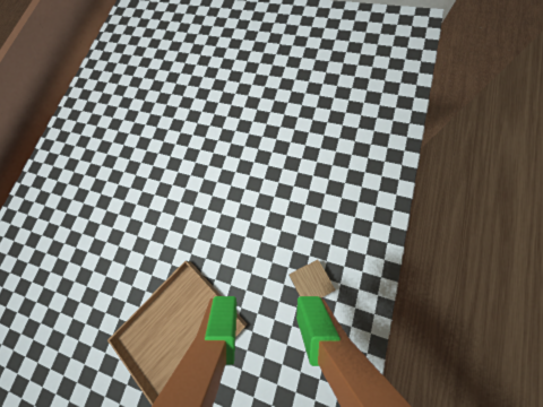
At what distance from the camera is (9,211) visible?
1.600 feet

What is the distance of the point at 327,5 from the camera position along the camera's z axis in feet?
1.942

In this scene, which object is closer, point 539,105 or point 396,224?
point 396,224

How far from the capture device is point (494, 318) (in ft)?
1.654

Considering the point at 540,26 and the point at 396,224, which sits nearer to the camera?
the point at 396,224

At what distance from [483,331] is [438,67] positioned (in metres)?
1.499

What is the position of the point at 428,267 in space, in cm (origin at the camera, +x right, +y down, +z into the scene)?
(42.9, 17.8, 77.4)

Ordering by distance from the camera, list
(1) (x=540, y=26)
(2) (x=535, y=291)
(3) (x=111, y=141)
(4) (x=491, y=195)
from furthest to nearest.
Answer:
(1) (x=540, y=26)
(4) (x=491, y=195)
(3) (x=111, y=141)
(2) (x=535, y=291)

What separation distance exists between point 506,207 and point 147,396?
71.7 centimetres

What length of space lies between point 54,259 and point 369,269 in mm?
571

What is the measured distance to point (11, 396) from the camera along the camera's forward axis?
1.290 feet

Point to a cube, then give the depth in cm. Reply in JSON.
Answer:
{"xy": [311, 280], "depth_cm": 38.3}

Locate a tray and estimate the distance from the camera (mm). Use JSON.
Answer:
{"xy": [164, 329], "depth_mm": 413}

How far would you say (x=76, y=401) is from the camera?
389mm

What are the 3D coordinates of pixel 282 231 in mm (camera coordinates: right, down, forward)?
(15, 48, 454)

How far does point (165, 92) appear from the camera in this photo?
55.1 centimetres

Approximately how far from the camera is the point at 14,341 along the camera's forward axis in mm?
417

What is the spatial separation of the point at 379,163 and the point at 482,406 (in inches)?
17.51

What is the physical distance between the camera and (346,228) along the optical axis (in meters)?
0.451
